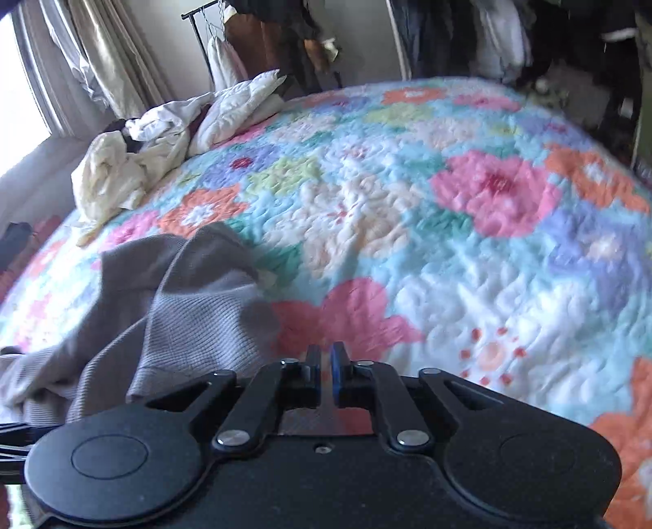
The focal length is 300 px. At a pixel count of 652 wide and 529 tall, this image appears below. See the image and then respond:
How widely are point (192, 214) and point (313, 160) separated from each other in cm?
20.3

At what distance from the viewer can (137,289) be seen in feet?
0.806

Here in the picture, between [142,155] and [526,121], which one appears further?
[142,155]

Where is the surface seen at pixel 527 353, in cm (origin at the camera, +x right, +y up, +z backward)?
(13.8, -4.8, -16.7)

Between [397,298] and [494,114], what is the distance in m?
0.472

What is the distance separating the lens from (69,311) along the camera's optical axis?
1.145ft

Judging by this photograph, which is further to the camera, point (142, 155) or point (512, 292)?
point (142, 155)

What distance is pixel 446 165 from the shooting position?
1.139 feet

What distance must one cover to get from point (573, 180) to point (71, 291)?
0.759 metres

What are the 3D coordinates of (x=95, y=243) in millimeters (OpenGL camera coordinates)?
(-461, 80, -489)

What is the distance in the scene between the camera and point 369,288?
0.251 meters

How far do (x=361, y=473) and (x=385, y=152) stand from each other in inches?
17.16

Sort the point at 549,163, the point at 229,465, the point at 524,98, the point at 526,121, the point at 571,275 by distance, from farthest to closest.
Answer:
the point at 524,98
the point at 526,121
the point at 549,163
the point at 571,275
the point at 229,465

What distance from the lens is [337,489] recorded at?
1.73 inches

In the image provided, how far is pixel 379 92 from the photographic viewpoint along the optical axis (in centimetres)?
69.2

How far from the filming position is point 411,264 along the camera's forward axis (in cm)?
25.5

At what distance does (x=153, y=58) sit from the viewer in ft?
3.708
